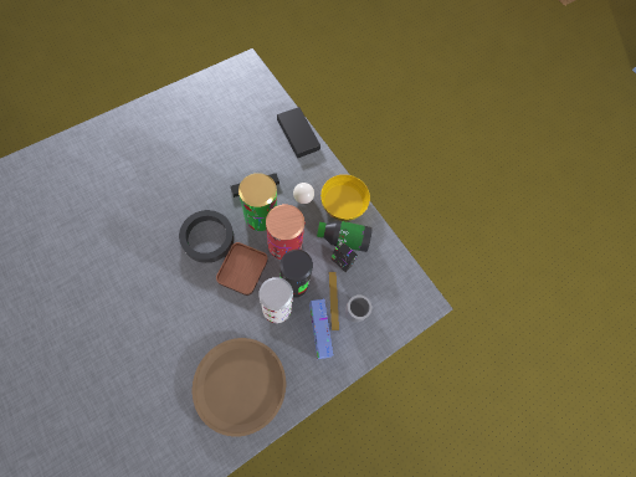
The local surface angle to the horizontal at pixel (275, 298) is 0 degrees.
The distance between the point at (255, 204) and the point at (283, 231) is 7.0 centimetres.
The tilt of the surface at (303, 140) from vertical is 90 degrees.
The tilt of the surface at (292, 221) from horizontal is 0 degrees.
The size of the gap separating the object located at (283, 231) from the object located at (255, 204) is 1.1 centimetres.
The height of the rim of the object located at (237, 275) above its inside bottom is 1.0 centimetres.
